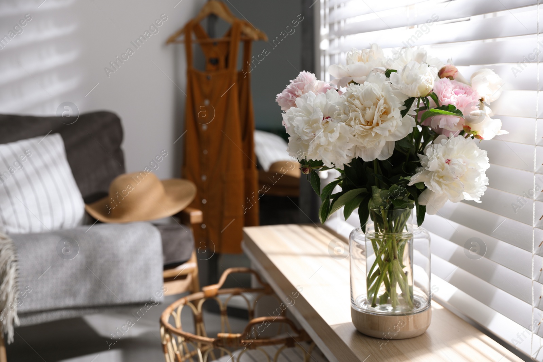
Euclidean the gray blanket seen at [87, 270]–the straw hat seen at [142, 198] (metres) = 0.4
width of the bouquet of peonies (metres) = 0.4
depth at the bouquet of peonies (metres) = 1.2
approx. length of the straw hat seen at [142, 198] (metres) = 0.4
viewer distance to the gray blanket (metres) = 2.0
